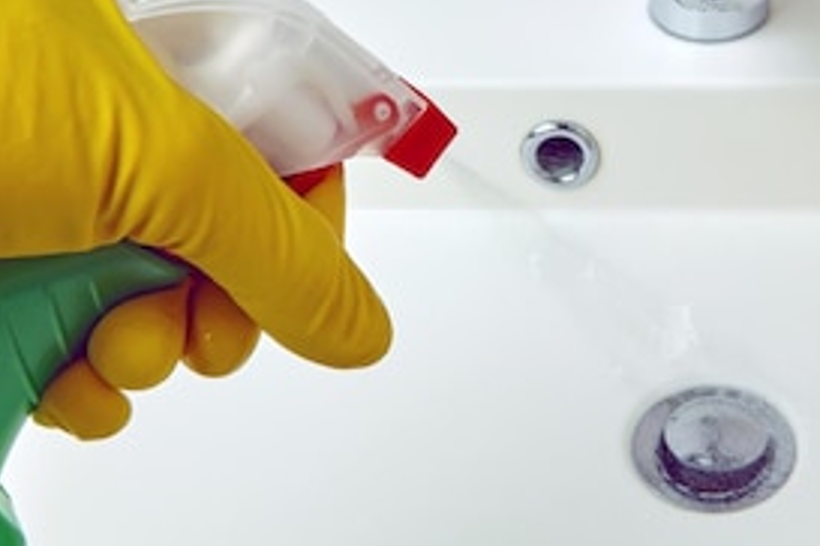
> Looking at the picture, what's the actual width of the drain cover at pixel (713,448)? Round it.
6 cm
> Depth of the drain cover at pixel (713,448) from the viewer? Round it.
103 cm
